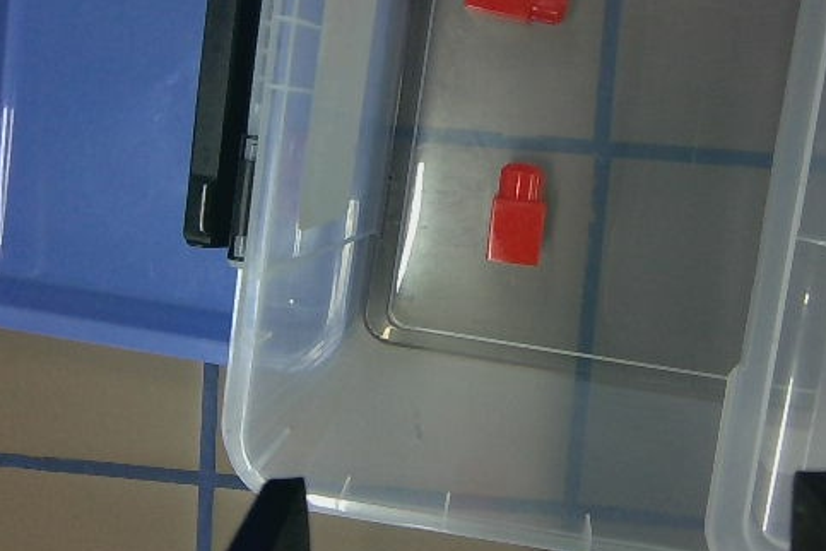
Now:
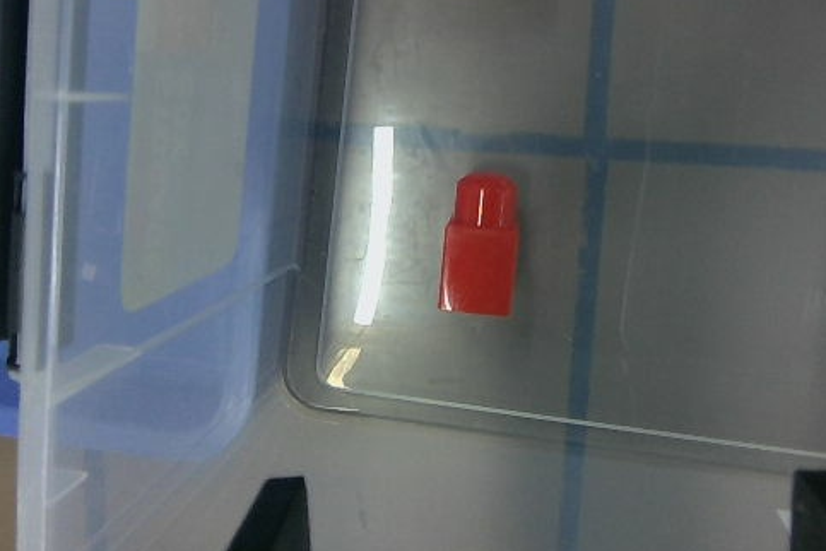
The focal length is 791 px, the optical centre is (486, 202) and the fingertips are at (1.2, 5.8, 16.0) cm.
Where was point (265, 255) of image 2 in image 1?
[360, 219]
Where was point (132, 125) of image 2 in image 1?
[312, 110]
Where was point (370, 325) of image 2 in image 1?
[430, 277]
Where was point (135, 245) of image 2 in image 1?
[302, 189]
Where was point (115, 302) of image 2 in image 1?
[290, 224]
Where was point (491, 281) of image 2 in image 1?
[524, 240]
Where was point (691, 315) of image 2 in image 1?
[671, 275]
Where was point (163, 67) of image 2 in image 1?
[327, 75]
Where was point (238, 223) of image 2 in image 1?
[349, 189]
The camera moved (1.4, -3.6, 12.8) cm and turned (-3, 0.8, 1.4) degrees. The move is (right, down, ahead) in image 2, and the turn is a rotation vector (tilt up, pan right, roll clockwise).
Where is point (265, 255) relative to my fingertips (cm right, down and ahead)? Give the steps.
Match in image 1: (360, 219)
Lens distortion: small
Corrected for the turn = (360, 219) rotated by (3, -0.8, -1.4) degrees = (349, 181)
Parallax in x = 349 - 265 = 84 px
Pixels from centre = 349 - 486 = -137 px
Depth = (focal length × move right - pixels from centre × move ahead) / parallax = (791 × 1.4 - (-137) × 12.8) / 84 = (1107.4 - (-1753.6)) / 84 = 2861 / 84 = 34.1 cm
Right of the camera = (x - centre x) × depth / focal length = (265 - 486) × 34.1 / 791 = -9.5 cm
Down from the camera = (y - centre y) × depth / focal length = (255 - 202) × 34.1 / 791 = 2.3 cm
From the fingertips = (right, down, depth) - fingertips = (-9.5, 2.3, 34.1) - (1.2, 5.8, 16.0) = (-10.7, -3.5, 18.1) cm
Is that point where the fingertips would close? no
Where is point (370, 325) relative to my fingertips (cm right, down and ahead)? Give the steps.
Match in image 1: (430, 277)
Lens distortion: small
Corrected for the turn = (430, 277) rotated by (3, -0.8, -1.4) degrees = (420, 237)
Parallax in y = 237 - 325 = -88 px
Pixels from centre = 237 - 202 = 35 px
Depth = (focal length × move down - pixels from centre × move ahead) / parallax = (791 × (-3.6) - 35 × 12.8) / (-88) = (-2847.6 - 448) / (-88) = -3295.6 / (-88) = 37.4 cm
Right of the camera = (x - centre x) × depth / focal length = (370 - 486) × 37.4 / 791 = -5.5 cm
Down from the camera = (y - centre y) × depth / focal length = (325 - 202) × 37.4 / 791 = 5.8 cm
From the fingertips = (right, down, depth) - fingertips = (-5.5, 5.8, 37.4) - (1.2, 5.8, 16.0) = (-6.7, 0.0, 21.4) cm
Is that point where the fingertips would close? no
